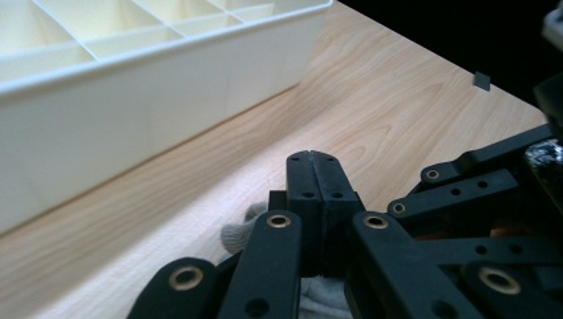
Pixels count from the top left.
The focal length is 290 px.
Operator: Which sits closer to the camera, the surface at (412, 134) or the surface at (539, 180), in this frame?
Robot: the surface at (539, 180)
Operator: Would you say the surface at (477, 184) is behind the surface at (351, 47), depth-wise, from the camera's view? Yes or no?
Robot: no
Operator: What depth would a depth sensor at the camera report for the surface at (61, 162)?
Robot: 13.0 cm
Operator: From where the camera stands, is the surface at (31, 40) or the surface at (292, 230) closer?
Robot: the surface at (292, 230)
